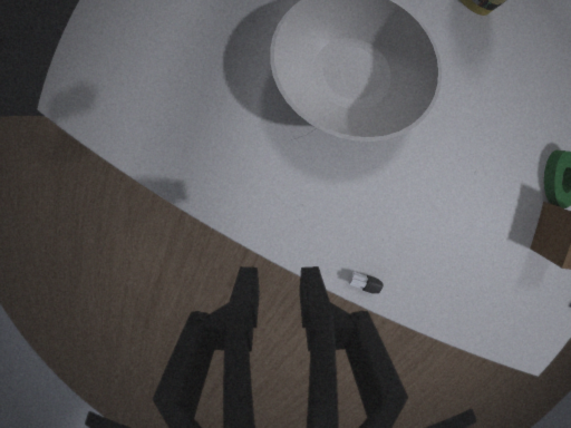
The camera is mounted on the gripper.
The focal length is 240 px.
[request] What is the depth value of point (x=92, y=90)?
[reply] 215 millimeters
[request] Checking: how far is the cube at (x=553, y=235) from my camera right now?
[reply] 154 millimeters
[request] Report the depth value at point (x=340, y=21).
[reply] 158 millimeters
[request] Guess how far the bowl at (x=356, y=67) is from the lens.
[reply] 177 millimeters
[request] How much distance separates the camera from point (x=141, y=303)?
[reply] 1088 millimeters
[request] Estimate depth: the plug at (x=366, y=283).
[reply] 215 millimeters
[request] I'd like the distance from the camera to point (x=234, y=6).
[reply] 176 millimeters
